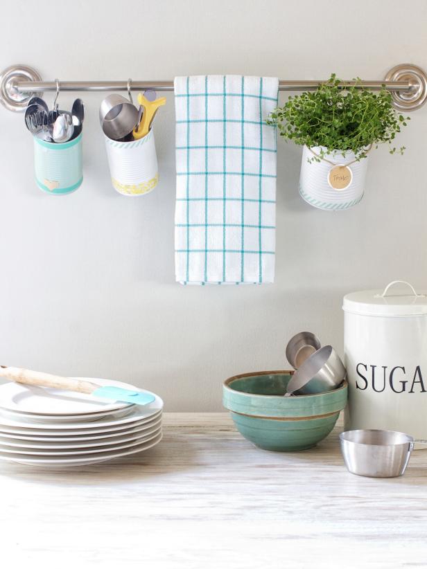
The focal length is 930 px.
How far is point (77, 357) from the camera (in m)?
1.562
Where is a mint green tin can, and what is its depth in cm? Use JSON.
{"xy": [58, 165], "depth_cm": 142.5}
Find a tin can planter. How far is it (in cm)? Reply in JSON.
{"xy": [332, 179], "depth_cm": 140.9}
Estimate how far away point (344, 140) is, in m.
1.372
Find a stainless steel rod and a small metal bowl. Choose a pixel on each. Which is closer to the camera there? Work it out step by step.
Stainless steel rod: pixel (168, 85), depth ~ 146.3 cm
Small metal bowl: pixel (376, 452), depth ~ 125.3 cm
Depths: 125.3 < 146.3
Closer: small metal bowl
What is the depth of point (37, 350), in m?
1.560
